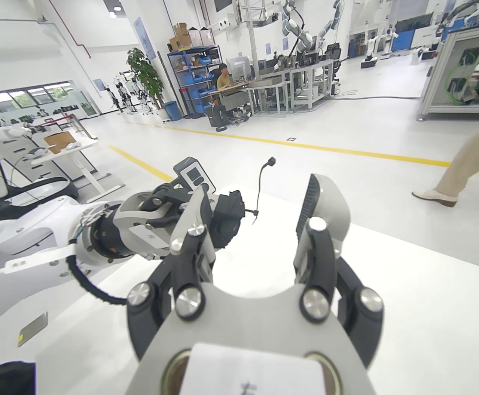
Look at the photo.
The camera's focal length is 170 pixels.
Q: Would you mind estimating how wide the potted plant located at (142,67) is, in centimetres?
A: Roughly 55.5 centimetres.
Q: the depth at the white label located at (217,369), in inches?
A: Roughly 1.7 inches.
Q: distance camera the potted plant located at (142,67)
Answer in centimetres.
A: Roughly 448.3 centimetres.
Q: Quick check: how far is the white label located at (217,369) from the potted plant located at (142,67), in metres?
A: Roughly 6.233 metres.
